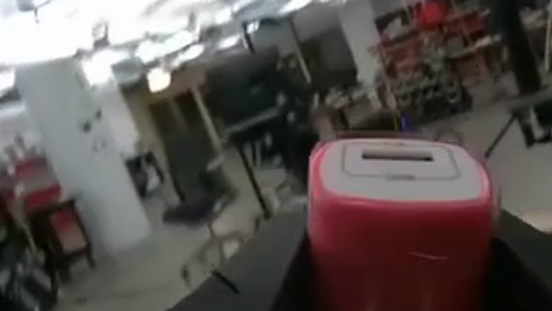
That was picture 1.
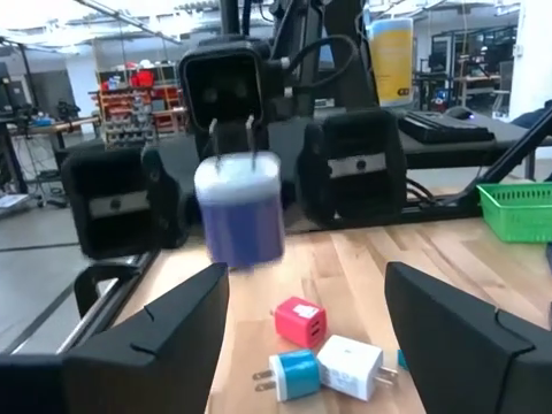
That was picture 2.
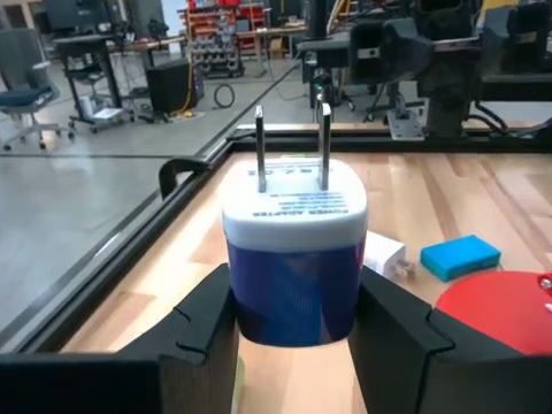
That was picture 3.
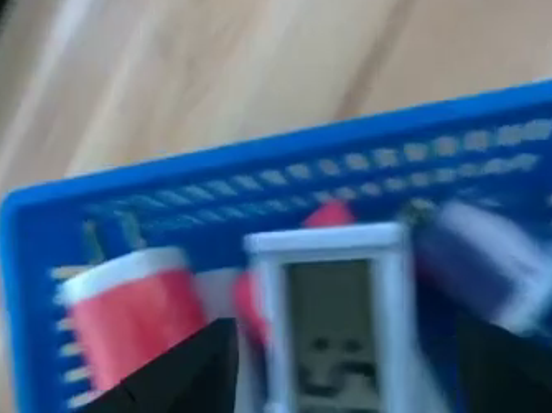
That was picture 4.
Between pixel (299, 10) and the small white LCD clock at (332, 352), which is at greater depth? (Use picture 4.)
pixel (299, 10)

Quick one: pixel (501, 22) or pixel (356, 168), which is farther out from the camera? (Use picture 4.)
pixel (501, 22)

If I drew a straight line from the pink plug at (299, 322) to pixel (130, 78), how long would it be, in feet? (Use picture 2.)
15.6 feet

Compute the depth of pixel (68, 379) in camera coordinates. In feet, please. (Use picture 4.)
0.5 feet

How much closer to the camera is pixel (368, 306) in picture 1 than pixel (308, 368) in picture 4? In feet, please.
0.1 feet

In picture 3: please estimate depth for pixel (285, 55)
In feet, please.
18.8 feet

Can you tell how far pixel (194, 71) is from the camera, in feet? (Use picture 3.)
14.7 feet

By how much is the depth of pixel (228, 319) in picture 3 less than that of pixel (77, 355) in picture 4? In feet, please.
0.2 feet

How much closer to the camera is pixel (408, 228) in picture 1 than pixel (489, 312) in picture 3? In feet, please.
0.6 feet

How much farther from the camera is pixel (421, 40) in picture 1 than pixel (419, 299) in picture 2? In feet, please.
15.0 feet

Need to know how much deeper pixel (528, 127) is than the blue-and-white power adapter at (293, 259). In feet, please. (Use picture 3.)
1.8 feet

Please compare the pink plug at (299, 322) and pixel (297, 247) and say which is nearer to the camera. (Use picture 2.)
the pink plug at (299, 322)

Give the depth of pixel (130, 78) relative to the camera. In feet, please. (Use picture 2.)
14.6 feet

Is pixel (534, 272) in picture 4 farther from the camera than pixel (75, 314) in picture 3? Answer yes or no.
no

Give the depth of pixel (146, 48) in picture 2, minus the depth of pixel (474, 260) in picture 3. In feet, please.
13.3 feet

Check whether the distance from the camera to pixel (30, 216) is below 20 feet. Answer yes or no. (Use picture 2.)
yes

